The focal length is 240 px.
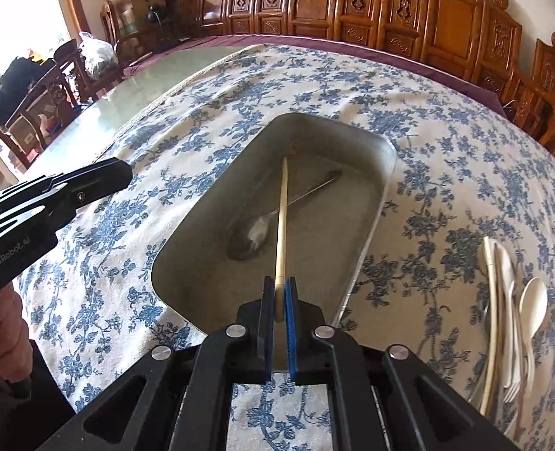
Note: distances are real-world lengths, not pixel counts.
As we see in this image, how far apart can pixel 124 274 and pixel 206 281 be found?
93mm

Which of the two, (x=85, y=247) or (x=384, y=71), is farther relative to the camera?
(x=384, y=71)

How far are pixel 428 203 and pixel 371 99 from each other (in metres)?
0.212

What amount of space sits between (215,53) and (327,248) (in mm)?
659

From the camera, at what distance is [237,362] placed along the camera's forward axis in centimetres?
6.5

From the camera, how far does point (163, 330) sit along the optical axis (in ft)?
0.552

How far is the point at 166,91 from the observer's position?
1.397 ft

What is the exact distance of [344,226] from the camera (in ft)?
0.683

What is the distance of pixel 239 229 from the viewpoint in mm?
216

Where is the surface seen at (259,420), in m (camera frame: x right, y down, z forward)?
(-0.013, 0.140, 0.129)

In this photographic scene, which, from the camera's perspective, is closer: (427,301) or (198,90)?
(427,301)

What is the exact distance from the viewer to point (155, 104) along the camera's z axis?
390mm

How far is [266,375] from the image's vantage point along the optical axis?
61mm

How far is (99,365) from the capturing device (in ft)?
0.487

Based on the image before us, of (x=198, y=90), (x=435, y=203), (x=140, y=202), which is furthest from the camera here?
(x=198, y=90)

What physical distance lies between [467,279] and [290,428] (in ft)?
0.651

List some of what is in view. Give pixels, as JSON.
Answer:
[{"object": "single chopstick", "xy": [282, 216]}]

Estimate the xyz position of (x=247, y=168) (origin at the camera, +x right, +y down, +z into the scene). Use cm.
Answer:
(-2.7, -5.1, 20.7)
